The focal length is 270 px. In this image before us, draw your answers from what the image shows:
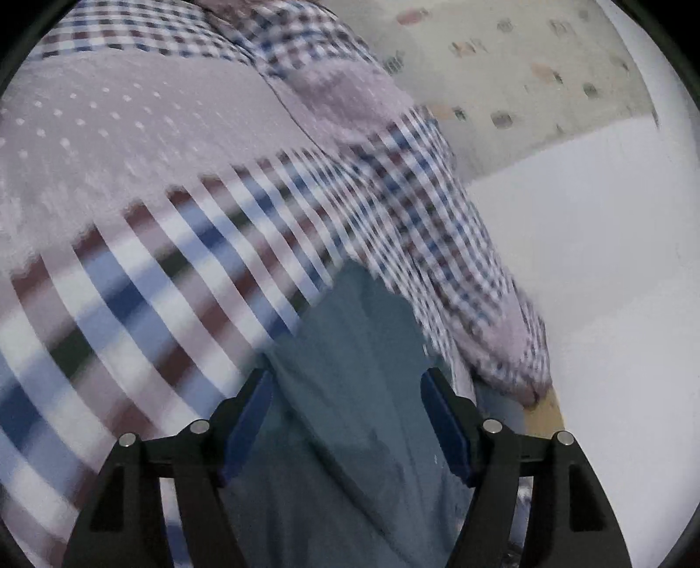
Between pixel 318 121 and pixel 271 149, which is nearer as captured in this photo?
pixel 271 149

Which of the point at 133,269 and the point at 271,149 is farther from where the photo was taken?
the point at 271,149

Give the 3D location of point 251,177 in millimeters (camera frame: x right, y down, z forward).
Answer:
(-110, -144, 275)

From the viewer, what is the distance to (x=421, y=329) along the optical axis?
559 mm

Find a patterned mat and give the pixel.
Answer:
[503, 88]

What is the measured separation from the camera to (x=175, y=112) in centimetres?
19.4

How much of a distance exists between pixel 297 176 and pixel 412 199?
335 mm

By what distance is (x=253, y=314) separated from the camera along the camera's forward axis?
217 mm

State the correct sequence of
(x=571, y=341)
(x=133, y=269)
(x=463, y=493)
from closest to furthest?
(x=133, y=269) → (x=463, y=493) → (x=571, y=341)

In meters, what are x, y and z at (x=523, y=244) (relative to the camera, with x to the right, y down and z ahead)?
(0.835, -0.269, 1.050)

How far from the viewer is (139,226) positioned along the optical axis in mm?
145

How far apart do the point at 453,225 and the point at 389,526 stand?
2.144ft

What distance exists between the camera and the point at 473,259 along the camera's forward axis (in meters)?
0.689

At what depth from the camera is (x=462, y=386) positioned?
30.58 inches

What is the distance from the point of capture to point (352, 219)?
0.467m

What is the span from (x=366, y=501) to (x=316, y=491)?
78 millimetres

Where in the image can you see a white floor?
(591, 262)

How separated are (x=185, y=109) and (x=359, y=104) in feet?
1.307

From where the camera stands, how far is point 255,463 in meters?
0.155

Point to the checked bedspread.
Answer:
(131,284)
